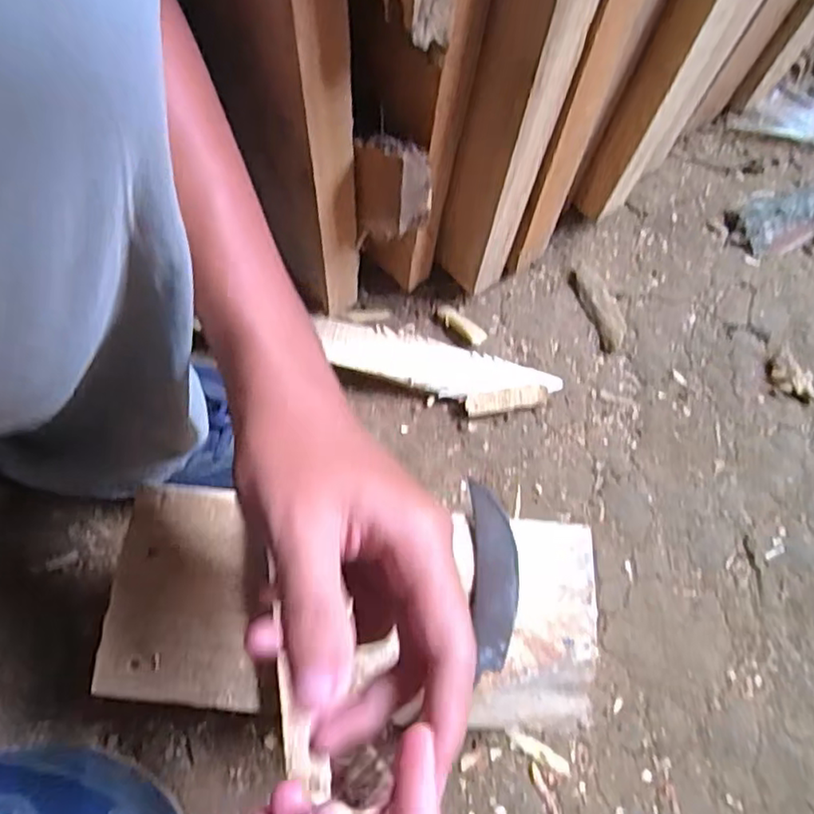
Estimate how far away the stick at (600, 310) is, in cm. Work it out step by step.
Opposite edges: (579, 266), (620, 349)
True size ~ 8.1 cm
Size in pixels = sqrt((620 - 579)**2 + (349 - 266)**2) = 93 px
Focal length ~ 630 px
Depth = focal length * true size / size in pixels = 630 * 8.1 / 93 = 54.9 cm
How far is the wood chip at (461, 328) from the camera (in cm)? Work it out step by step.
Opposite edges: (436, 307), (483, 343)
True size ~ 5.1 cm
Size in pixels = sqrt((483 - 436)**2 + (343 - 307)**2) = 59 px
Depth = focal length * true size / size in pixels = 630 * 5.1 / 59 = 54.5 cm
